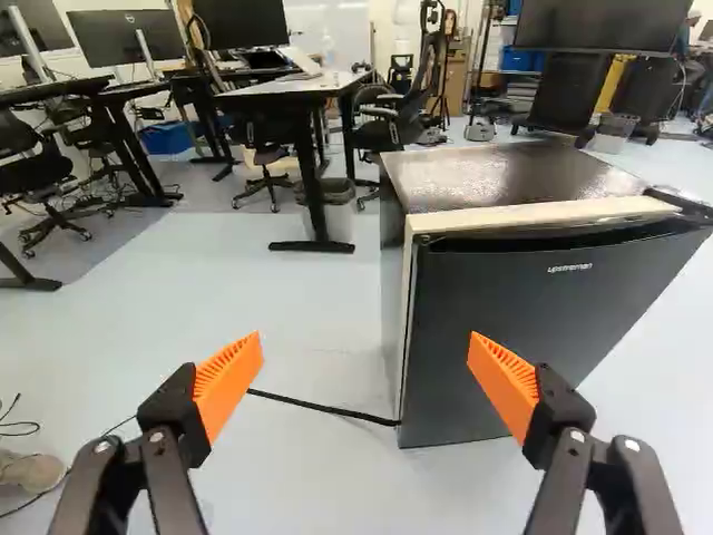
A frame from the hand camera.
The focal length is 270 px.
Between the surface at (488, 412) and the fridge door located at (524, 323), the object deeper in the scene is the surface at (488, 412).
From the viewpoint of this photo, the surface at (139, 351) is 111.2 cm away.
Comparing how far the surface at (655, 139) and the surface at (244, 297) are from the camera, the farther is the surface at (655, 139).
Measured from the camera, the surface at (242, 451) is 80.5 cm away.
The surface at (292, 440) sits 82.6 cm from the camera.
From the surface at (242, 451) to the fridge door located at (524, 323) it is 86.2 cm.
